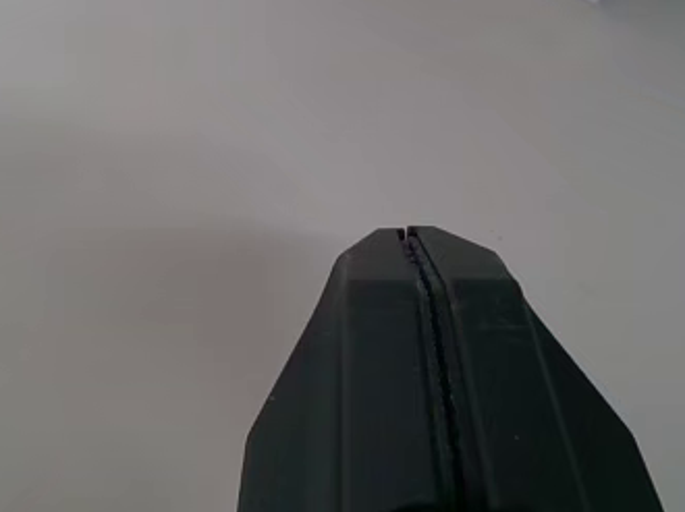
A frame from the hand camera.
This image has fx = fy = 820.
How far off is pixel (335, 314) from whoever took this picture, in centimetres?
7.3 cm from the camera.
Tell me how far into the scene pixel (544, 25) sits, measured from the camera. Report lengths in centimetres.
It's about 17.7 cm away.
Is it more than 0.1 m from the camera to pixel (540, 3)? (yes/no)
Yes.
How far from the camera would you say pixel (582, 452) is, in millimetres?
It's roughly 64 mm from the lens.
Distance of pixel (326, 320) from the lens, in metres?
Close to 0.075 m.
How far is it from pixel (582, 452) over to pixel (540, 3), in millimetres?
About 139 mm, straight-line.
